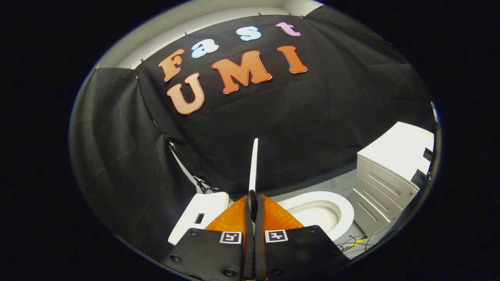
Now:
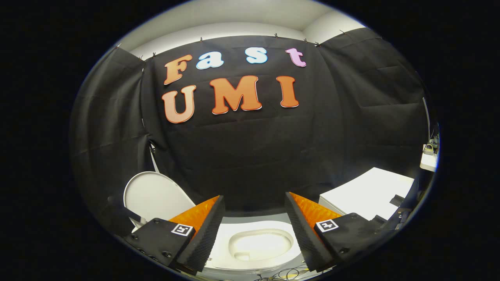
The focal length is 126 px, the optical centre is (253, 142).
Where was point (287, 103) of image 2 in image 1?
[296, 69]
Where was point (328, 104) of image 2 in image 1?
[335, 66]
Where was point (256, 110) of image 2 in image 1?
[267, 80]
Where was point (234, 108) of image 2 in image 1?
[245, 83]
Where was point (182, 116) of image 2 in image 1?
[193, 105]
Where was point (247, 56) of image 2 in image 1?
[240, 35]
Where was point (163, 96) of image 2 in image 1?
[168, 93]
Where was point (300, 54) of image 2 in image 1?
[291, 26]
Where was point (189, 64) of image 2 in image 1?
[184, 57]
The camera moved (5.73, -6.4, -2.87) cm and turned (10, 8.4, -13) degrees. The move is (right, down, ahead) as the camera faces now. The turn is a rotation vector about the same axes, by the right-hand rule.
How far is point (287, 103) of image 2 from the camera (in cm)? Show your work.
In image 1: (296, 69)
Lens distortion: too large to triangulate
Depth by eye ≈ 99.4 cm
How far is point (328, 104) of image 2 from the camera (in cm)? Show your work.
In image 1: (335, 66)
Lens distortion: too large to triangulate
Depth by eye ≈ 98.8 cm
